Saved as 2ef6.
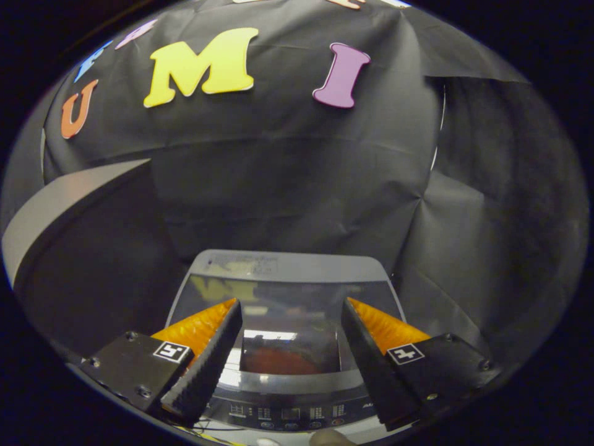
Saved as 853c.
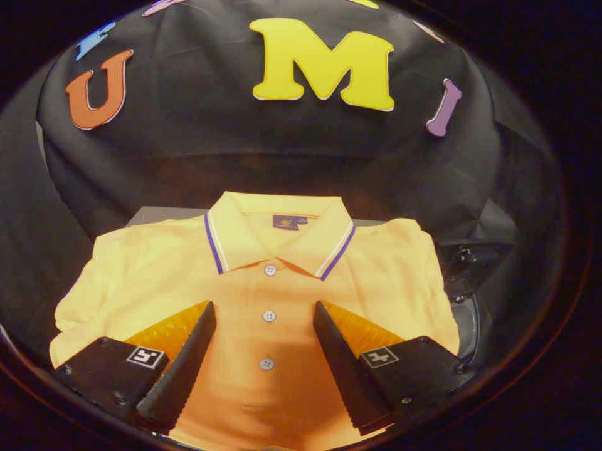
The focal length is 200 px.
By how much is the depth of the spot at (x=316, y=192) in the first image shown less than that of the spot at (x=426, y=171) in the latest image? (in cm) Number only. 13.9
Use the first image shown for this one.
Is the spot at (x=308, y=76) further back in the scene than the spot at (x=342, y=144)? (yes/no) No.
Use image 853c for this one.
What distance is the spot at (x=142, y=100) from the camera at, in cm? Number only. 28.4
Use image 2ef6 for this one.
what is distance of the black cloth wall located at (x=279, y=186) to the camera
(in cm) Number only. 43.1
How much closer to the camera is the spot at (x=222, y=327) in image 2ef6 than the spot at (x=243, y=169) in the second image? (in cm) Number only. 41.0
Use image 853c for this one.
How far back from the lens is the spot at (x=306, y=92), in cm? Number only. 38.0
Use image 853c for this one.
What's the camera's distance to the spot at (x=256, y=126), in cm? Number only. 42.9
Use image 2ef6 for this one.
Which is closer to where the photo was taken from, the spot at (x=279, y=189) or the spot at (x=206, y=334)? spot at (x=206, y=334)
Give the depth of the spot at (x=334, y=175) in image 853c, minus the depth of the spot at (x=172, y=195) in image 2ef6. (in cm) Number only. 15.0
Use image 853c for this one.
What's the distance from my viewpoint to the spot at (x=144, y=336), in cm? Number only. 7.0
